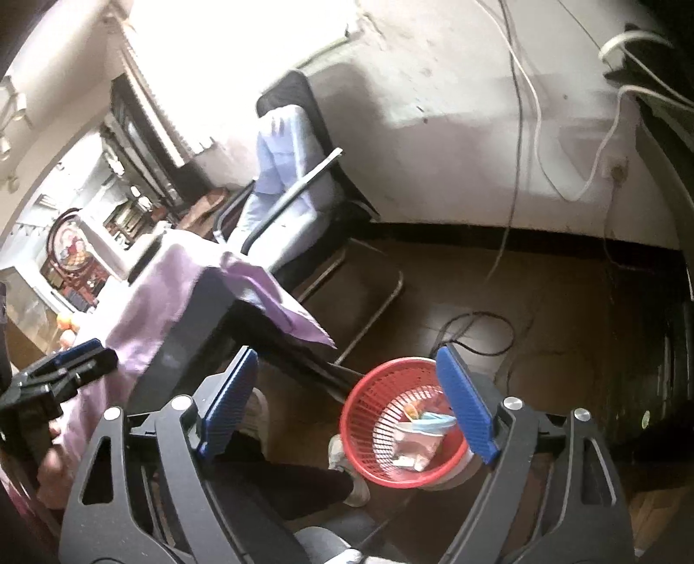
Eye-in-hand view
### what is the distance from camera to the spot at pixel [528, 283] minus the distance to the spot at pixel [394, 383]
about 376 mm

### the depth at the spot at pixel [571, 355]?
about 592 mm

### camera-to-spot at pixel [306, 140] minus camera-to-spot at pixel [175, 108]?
about -404 mm

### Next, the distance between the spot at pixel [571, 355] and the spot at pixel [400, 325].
about 631 mm

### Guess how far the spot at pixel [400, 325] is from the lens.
about 972 mm

